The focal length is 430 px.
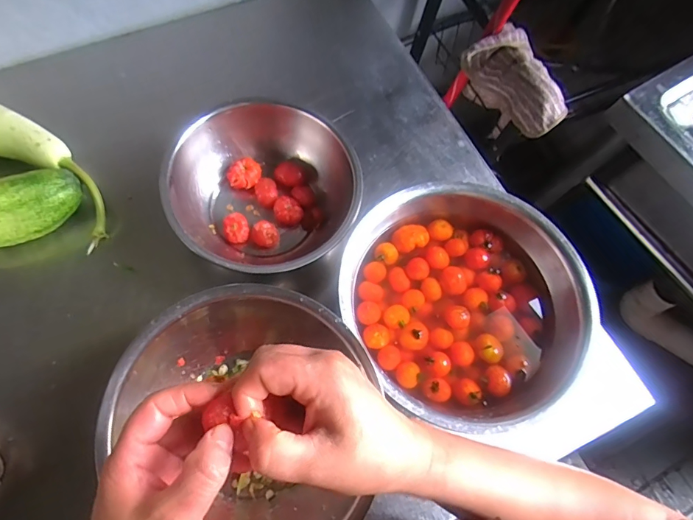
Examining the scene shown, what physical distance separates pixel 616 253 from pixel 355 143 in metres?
0.833

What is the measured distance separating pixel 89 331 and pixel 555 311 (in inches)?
20.05

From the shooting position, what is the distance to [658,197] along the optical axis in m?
0.744

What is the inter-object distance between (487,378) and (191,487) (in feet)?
1.079

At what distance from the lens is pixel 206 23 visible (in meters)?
0.642

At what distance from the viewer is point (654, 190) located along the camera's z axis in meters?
0.737

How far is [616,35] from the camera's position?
99.5cm

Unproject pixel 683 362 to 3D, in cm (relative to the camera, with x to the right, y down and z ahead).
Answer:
(92.5, 28.5, 128.1)

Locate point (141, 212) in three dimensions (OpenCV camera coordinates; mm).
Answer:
(-255, -59, 504)

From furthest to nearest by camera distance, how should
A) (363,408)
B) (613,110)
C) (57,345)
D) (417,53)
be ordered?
(417,53)
(613,110)
(57,345)
(363,408)

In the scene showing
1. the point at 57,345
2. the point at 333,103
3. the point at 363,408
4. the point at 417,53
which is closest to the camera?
the point at 363,408

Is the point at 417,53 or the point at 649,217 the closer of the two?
the point at 649,217

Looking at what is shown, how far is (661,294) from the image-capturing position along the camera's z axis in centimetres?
109.5

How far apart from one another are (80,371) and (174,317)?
0.162 metres

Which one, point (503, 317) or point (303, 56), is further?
point (303, 56)

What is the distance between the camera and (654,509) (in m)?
0.300

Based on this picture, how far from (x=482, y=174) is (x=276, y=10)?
1.332ft

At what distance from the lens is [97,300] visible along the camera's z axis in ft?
1.516

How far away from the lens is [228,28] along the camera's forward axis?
0.640 m

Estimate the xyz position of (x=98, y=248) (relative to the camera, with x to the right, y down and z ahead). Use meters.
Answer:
(-0.299, -0.014, 0.484)

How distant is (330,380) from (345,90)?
0.481 meters

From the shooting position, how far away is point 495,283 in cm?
48.8
